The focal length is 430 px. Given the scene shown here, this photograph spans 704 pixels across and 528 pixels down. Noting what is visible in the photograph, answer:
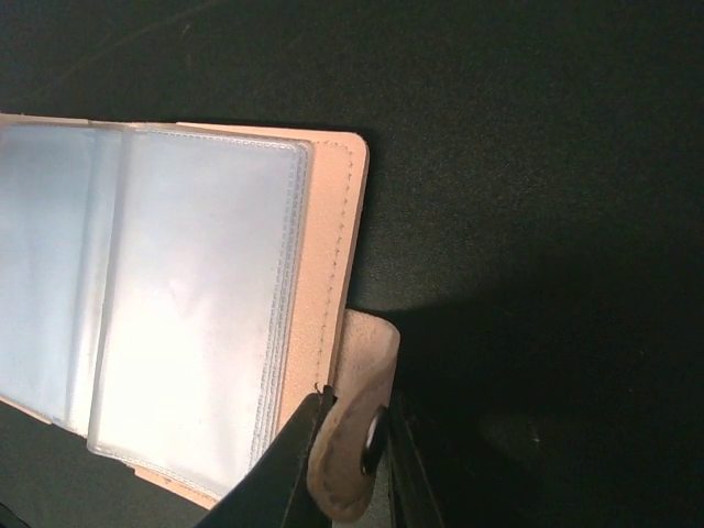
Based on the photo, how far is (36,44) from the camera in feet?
0.515

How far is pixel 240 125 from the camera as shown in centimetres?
11.7

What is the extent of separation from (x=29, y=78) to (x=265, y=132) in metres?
0.114

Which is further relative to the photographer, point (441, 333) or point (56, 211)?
point (56, 211)

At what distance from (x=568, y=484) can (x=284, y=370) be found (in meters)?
0.065

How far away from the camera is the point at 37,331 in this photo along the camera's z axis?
0.487 feet

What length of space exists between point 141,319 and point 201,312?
2.4 cm

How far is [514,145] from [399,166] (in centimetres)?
2.5

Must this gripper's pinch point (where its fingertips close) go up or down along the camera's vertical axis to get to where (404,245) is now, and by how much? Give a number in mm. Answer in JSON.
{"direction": "up", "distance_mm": 38}

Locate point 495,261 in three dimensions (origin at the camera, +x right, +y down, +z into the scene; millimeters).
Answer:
(31, -1, 89)

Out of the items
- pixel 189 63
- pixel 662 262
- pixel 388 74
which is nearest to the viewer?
pixel 662 262

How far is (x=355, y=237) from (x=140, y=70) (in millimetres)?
92

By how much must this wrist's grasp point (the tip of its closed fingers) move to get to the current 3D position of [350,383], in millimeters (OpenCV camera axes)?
(-2, -6, 4)

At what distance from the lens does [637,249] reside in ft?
0.259

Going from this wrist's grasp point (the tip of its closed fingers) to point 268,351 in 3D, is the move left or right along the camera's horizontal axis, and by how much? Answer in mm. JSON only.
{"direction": "left", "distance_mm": 22}

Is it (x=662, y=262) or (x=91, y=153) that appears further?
(x=91, y=153)

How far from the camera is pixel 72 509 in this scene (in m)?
0.149

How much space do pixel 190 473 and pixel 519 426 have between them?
8.9 cm

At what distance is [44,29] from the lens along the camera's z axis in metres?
0.155

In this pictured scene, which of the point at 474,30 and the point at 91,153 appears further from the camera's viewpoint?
the point at 91,153

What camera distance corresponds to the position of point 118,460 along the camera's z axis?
0.138 meters

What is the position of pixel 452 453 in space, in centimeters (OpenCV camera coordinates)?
(1.6, 2.8, 6.4)

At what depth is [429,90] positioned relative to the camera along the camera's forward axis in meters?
0.095

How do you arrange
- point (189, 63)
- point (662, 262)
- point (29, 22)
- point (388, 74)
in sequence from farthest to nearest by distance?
1. point (29, 22)
2. point (189, 63)
3. point (388, 74)
4. point (662, 262)

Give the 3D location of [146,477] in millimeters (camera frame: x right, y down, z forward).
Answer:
(-62, 66, 131)

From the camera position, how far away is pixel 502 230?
0.089 meters

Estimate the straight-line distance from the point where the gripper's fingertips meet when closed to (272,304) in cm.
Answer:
3.4
